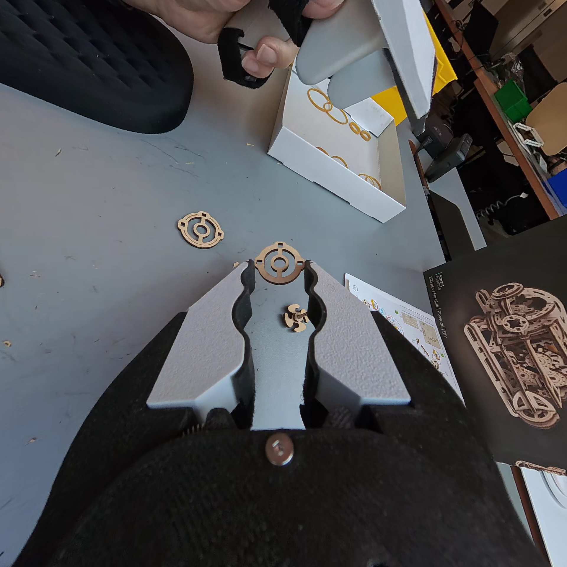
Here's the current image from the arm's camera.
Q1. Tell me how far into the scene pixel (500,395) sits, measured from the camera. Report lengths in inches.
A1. I'd estimate 8.6 inches.

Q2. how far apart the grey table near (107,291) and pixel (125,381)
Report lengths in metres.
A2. Roughly 0.090 metres.

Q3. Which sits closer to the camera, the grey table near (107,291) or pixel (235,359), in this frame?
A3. Pixel (235,359) is in front.

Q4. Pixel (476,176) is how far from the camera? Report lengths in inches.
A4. Pixel (476,176) sits about 68.9 inches away.

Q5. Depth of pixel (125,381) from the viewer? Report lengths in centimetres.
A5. About 6.8 centimetres from the camera.

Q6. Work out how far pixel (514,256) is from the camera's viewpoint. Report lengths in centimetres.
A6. 22.9 centimetres, roughly.

